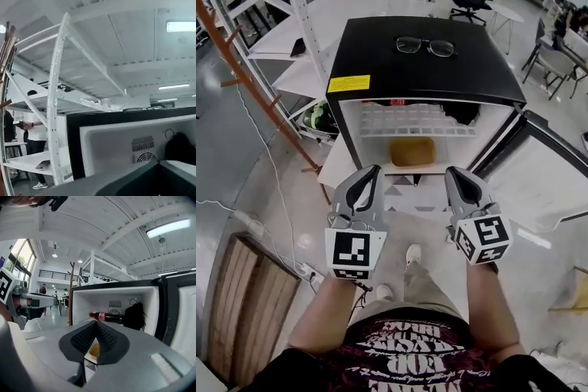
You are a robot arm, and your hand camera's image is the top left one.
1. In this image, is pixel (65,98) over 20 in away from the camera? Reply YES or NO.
YES
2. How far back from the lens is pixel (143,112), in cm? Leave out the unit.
22.2
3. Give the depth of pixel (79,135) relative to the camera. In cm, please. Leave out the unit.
21.3
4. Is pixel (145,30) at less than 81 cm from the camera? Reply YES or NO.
NO
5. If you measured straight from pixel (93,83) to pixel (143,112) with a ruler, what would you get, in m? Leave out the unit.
1.568
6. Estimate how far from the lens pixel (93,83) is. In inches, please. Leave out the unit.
69.5
